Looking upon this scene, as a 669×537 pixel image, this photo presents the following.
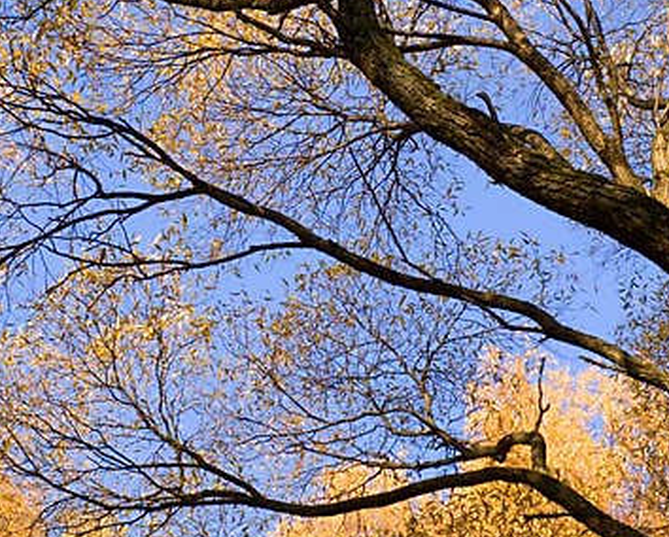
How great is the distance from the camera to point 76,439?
26.4 feet

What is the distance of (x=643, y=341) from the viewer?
1019cm

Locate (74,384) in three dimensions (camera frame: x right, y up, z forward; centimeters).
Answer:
(-163, -73, 842)

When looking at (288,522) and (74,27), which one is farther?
(288,522)

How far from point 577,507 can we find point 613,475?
10.3 meters

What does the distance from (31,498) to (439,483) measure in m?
4.48

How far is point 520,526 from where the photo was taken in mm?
10244

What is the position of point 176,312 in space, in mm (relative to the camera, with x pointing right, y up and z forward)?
(-1021, -286, 8668)

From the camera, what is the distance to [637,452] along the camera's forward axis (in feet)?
41.2

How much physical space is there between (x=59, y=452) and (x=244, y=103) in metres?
2.72

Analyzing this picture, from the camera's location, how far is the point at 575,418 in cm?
1908

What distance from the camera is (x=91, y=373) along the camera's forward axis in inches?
331

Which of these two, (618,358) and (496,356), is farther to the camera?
(496,356)

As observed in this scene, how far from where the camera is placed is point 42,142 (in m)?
7.72

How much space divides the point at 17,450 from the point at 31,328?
30.6 inches

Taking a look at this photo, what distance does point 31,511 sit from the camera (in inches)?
501

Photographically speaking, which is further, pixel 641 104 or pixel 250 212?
pixel 641 104

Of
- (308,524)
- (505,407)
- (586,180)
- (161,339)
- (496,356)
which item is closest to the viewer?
(586,180)

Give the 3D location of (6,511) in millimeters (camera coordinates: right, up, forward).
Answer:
(-3606, -2666, 14734)

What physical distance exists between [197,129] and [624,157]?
2841mm

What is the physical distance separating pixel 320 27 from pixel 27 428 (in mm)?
3124

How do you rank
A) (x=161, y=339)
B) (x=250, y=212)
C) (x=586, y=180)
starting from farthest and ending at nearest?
(x=161, y=339)
(x=250, y=212)
(x=586, y=180)

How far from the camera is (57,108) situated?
303 inches
